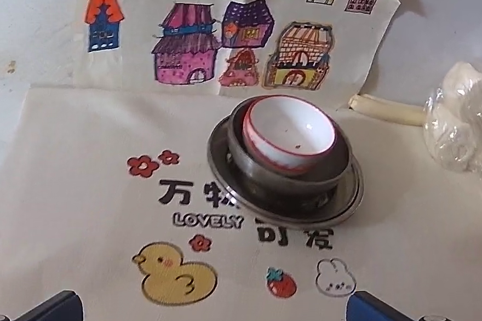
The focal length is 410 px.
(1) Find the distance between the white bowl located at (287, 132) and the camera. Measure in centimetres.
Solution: Roughly 39.0 centimetres.
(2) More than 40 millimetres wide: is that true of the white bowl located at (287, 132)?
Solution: yes
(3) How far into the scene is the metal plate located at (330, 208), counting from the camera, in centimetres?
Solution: 38.5 centimetres from the camera.
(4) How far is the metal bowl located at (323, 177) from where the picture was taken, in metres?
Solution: About 0.377 metres from the camera.
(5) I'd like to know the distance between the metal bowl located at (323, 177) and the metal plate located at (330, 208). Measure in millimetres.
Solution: Around 32 millimetres, point to point.
